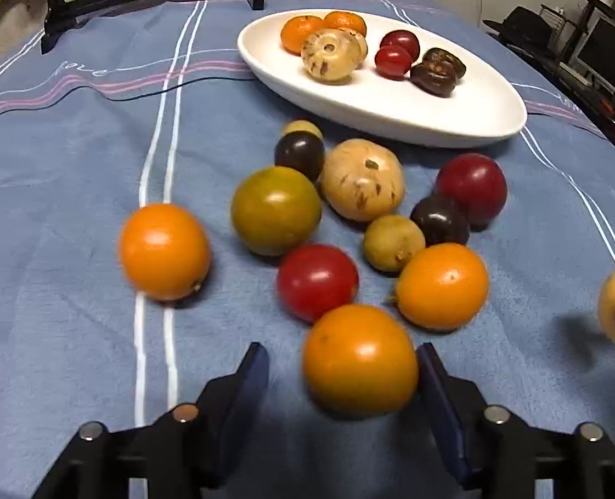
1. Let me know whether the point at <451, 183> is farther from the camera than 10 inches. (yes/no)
No.
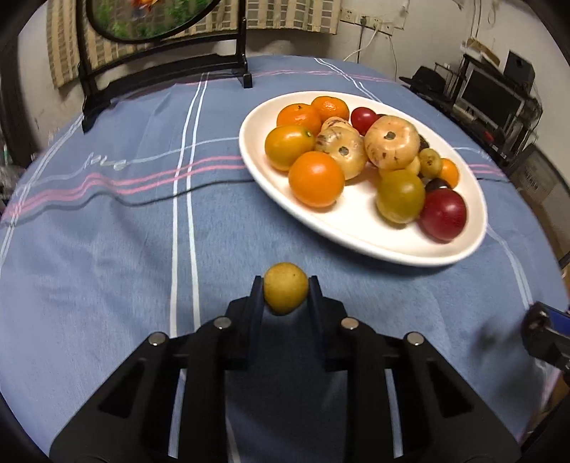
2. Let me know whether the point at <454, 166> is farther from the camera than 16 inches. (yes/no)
No.
